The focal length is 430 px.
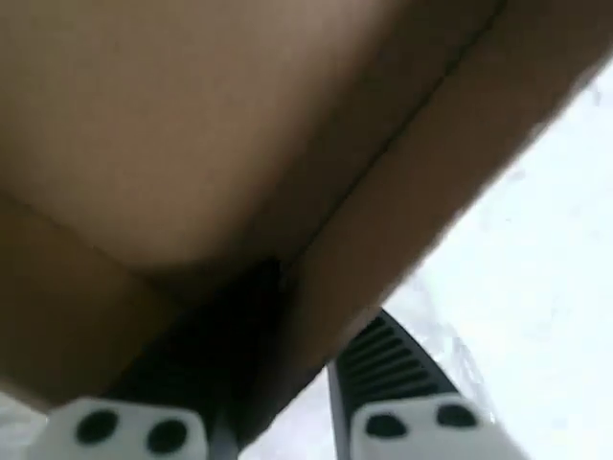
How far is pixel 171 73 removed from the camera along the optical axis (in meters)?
0.114

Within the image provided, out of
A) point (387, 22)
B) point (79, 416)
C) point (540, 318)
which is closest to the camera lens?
point (79, 416)

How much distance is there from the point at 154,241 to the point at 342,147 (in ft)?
0.205

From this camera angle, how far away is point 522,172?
0.131 metres

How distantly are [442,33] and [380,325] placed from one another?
0.076 meters

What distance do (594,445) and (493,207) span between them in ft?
0.322

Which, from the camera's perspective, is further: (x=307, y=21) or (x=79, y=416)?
(x=307, y=21)

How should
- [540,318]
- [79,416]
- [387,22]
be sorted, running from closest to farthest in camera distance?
[79,416] < [387,22] < [540,318]

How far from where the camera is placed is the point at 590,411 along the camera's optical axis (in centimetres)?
15.2

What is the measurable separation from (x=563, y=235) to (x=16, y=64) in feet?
0.536

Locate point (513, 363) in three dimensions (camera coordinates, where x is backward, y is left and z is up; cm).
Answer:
(-14.7, -6.7, -4.5)

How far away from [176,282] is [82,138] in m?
0.049

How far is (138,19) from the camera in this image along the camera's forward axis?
0.360 feet

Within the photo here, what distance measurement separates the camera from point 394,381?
0.292 ft

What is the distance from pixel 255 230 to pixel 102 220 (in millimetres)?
44

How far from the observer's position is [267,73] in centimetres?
11.5

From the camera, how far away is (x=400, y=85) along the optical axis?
11.6cm

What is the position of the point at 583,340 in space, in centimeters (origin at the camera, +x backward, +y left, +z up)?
(-14.6, -9.0, -3.7)

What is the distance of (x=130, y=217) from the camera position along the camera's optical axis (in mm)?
127

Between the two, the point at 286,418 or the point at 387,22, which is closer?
the point at 387,22

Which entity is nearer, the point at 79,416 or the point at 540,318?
the point at 79,416

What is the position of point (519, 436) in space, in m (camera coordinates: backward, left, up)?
(-0.153, -0.072, -0.073)

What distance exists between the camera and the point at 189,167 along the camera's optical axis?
0.123 meters
